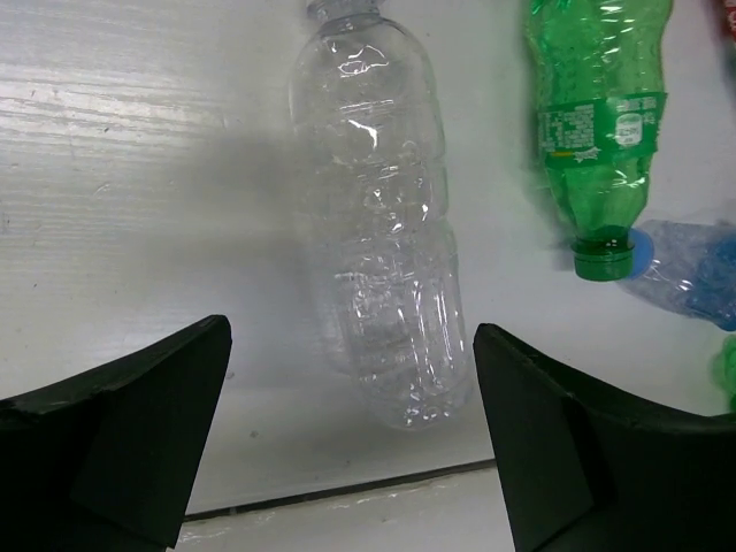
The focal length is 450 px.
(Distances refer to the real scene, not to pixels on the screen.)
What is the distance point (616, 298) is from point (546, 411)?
264mm

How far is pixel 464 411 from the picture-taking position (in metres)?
0.292

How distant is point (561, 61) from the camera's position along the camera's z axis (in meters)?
0.216

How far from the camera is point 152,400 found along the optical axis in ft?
0.323

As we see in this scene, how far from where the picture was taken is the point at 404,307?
258mm

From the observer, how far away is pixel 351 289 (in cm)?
24.4

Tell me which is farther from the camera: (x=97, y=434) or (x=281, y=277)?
(x=281, y=277)

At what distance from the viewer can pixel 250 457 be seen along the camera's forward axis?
249mm

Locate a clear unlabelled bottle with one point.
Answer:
(385, 253)

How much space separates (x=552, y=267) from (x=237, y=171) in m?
0.199

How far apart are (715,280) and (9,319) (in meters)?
0.436

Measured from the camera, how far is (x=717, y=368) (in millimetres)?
374

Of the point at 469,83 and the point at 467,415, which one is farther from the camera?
the point at 467,415

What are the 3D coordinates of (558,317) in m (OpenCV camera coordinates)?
(0.127, 0.025, 0.300)

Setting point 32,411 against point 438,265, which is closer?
point 32,411

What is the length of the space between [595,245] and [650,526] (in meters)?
0.213

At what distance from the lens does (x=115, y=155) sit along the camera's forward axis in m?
0.192

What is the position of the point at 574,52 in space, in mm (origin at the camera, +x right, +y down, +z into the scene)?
(97, -108, 211)
